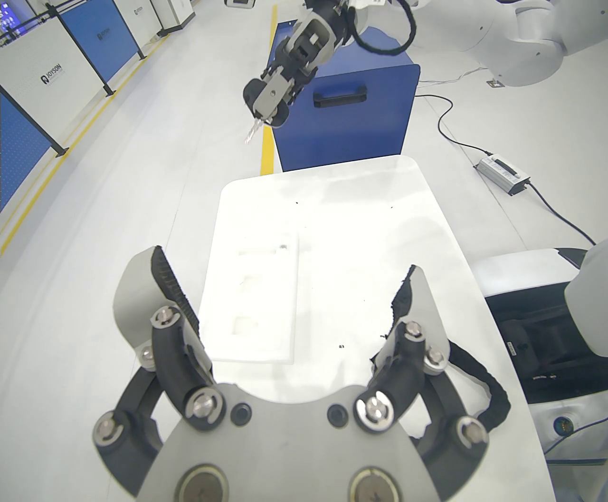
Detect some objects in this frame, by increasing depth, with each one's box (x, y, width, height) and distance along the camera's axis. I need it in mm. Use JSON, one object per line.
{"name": "blue cabinet", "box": [271, 22, 149, 149], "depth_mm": 618}
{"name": "silver power adapter", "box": [475, 154, 55, 41], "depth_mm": 1262}
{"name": "blue partition panel", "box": [61, 0, 77, 81], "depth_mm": 2902}

